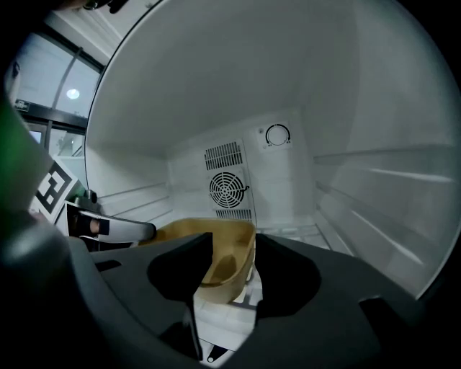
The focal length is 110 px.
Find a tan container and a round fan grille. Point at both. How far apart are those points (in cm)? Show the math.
Tan container: pixel (226, 236), depth ≈ 14.5 cm
Round fan grille: pixel (226, 186), depth ≈ 22.5 cm
Difference across the image ≈ 6.8 cm
Depth difference = 22.5 − 14.5 = 8.0 cm
Total distance = √(difference across the image² + depth difference²) = √(6.8² + 8.0²) = 10.5 cm
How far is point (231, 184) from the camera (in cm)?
22.2
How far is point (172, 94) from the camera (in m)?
0.101
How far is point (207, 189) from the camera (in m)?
0.261
